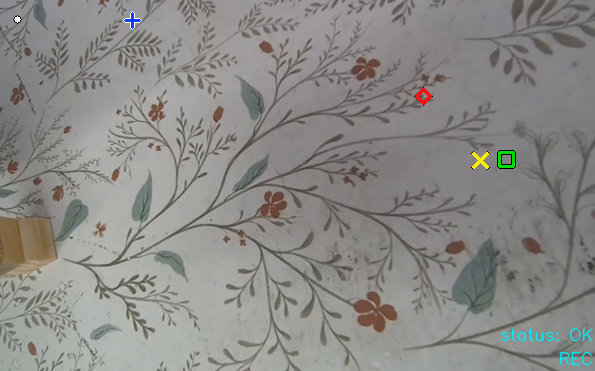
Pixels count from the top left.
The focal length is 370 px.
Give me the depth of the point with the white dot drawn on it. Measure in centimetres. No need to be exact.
29 cm
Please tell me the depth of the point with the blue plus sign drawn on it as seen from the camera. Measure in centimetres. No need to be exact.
26 cm
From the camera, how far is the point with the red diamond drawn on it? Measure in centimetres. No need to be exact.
21 cm
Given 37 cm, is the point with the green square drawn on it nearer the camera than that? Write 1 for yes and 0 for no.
1
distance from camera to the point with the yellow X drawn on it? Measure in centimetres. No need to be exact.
20 cm
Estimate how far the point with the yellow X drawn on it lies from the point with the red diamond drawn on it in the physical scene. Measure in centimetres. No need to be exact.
4 cm
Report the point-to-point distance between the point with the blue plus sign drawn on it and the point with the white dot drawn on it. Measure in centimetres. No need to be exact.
13 cm
